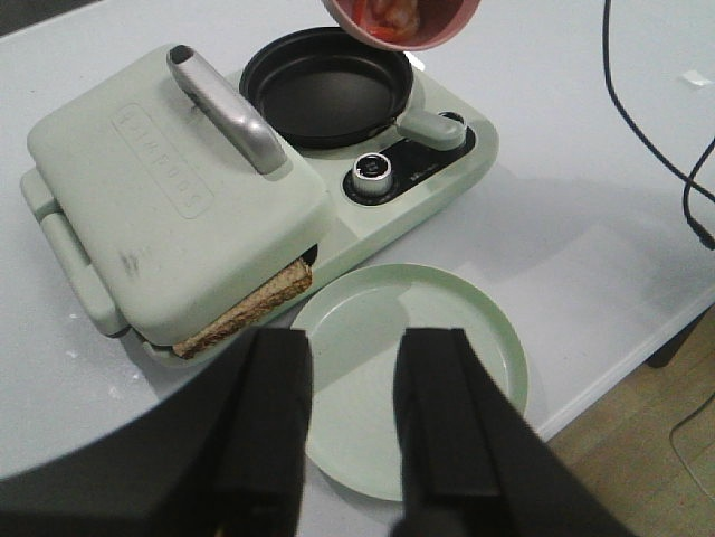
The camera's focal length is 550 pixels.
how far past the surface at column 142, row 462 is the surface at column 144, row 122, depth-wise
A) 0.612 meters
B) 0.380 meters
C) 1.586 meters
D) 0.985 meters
B
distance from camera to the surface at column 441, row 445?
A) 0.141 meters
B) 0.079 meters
B
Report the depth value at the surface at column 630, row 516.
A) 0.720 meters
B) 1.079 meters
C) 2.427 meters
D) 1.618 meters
B
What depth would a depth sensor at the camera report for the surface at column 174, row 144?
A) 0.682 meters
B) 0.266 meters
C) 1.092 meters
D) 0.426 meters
D
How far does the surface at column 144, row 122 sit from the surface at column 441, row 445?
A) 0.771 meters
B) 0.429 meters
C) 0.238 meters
B
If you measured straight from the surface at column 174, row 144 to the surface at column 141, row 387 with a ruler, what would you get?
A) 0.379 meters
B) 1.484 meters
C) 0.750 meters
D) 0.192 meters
D
